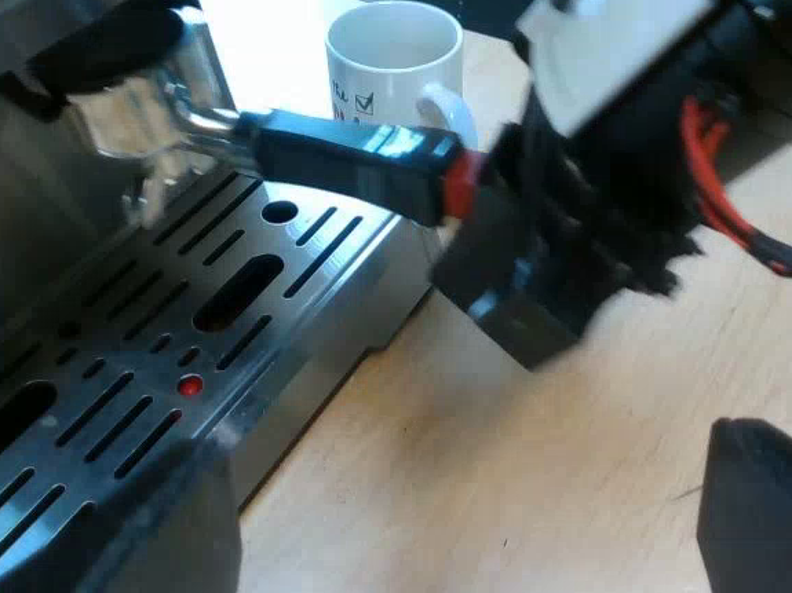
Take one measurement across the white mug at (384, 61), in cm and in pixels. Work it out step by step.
True span ≈ 7.6 cm
Opposite edges: (327, 60), (461, 64)
Apparent span = √((461 - 327)² + (64 - 60)²) = 134 px
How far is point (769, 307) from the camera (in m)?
0.470
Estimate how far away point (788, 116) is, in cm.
19.9
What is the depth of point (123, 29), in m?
0.289
